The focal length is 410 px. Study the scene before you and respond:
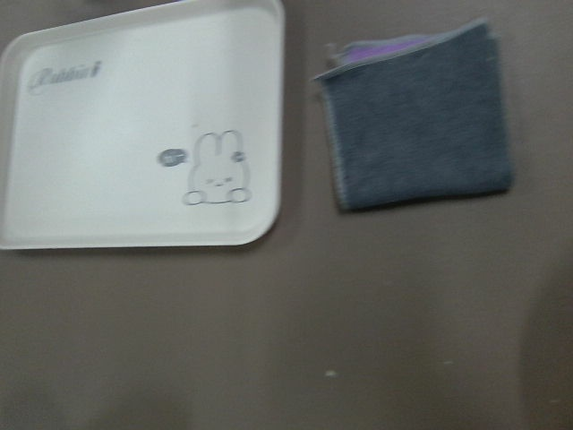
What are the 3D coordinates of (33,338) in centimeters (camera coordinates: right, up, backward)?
(-21.6, -10.6, -35.0)

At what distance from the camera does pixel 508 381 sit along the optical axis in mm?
278

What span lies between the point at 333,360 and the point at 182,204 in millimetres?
169

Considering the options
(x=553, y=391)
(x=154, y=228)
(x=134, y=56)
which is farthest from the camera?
(x=134, y=56)

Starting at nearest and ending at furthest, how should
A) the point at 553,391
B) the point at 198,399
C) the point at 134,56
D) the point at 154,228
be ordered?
the point at 553,391
the point at 198,399
the point at 154,228
the point at 134,56

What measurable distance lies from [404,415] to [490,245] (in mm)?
133

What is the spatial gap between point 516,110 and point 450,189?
0.076 metres

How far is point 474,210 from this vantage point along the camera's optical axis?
0.296 m

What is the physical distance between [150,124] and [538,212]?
0.306 metres

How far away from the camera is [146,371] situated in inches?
12.90

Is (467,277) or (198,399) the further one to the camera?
(198,399)

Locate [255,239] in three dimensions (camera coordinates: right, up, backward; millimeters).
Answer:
(-25, -20, -323)

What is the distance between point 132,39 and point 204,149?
0.412 ft

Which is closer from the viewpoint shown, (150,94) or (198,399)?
(198,399)

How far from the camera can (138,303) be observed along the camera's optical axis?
336 millimetres

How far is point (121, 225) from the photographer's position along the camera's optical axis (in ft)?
1.132

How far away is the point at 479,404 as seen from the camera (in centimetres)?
28.0

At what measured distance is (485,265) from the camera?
11.44 inches

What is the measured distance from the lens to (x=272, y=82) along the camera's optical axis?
0.331 meters

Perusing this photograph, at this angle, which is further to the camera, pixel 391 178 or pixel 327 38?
pixel 327 38

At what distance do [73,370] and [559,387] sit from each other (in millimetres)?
361

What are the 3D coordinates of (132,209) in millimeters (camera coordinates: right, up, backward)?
(-129, 4, -345)

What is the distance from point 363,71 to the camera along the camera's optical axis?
1.030 ft
